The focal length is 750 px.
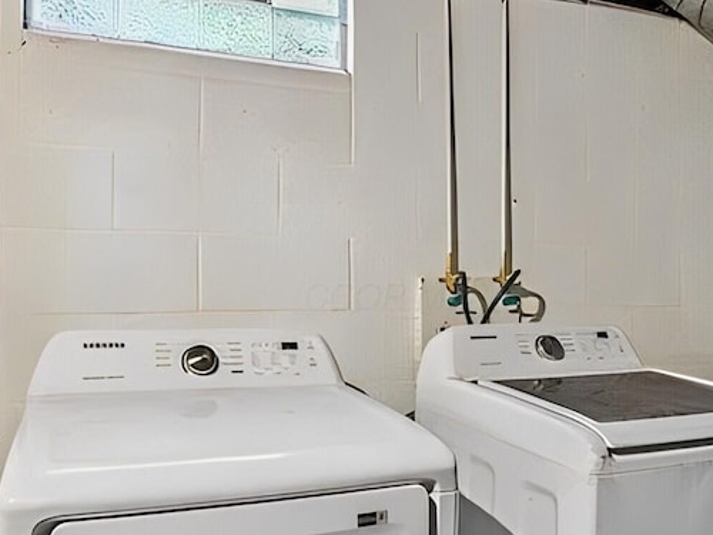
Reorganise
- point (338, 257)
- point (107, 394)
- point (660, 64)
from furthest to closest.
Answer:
1. point (660, 64)
2. point (338, 257)
3. point (107, 394)

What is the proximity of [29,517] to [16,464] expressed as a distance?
126 mm

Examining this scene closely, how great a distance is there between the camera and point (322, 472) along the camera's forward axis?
109 centimetres

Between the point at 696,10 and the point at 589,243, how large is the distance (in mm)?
713

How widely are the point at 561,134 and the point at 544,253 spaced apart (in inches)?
13.3

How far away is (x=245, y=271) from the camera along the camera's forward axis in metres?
1.81

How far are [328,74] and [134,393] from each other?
2.92 ft

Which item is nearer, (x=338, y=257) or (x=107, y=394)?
(x=107, y=394)

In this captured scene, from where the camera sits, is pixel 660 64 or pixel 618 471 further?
pixel 660 64

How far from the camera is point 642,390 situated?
1653 mm

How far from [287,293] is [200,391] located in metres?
0.36

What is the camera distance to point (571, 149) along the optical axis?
2.11 meters

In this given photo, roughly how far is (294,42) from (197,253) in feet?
1.94

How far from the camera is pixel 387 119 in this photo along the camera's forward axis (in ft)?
6.36

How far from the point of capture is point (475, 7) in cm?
204

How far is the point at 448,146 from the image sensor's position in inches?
78.4

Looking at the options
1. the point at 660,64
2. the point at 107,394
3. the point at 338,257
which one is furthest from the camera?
the point at 660,64

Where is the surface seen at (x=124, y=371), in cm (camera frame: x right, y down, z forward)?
(-49, 22, 160)

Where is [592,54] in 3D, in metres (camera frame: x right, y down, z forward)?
(0.68, -0.61, 2.16)

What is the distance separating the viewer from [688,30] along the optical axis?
2.28m

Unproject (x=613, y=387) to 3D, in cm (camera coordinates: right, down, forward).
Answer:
(59, 27, 168)

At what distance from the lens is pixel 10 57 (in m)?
1.66
